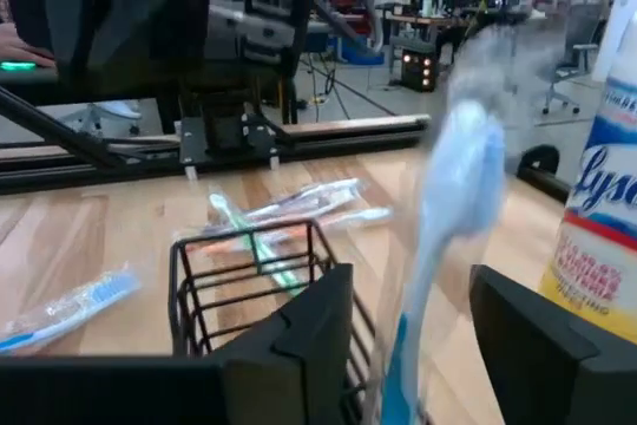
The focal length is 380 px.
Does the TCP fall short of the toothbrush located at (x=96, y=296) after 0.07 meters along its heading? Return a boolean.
true
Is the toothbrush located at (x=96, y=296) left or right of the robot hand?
Left.
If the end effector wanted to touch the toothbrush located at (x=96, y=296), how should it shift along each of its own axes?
Left 0.208 meters, down 0.094 meters and forward 0.135 meters.
